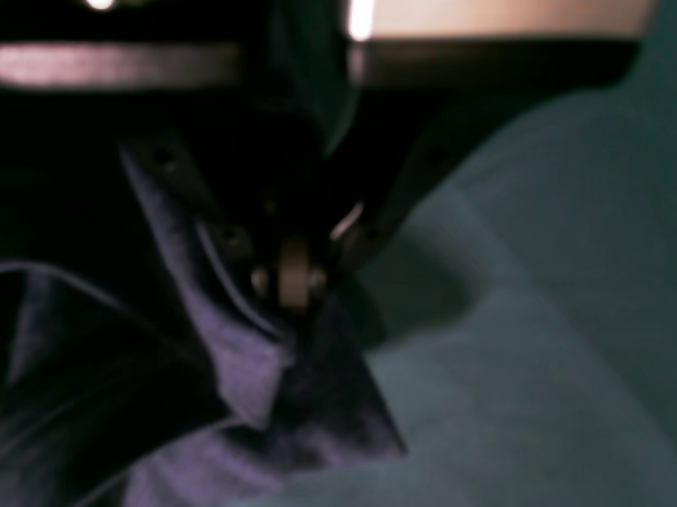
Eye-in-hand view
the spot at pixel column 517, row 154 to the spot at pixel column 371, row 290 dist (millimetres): 69
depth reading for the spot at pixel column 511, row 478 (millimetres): 148
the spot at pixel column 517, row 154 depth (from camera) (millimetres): 138
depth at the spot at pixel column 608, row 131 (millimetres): 135
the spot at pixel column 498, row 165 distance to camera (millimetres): 138
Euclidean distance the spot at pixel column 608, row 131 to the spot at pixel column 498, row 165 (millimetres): 34
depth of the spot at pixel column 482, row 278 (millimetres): 143
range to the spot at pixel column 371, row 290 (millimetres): 146
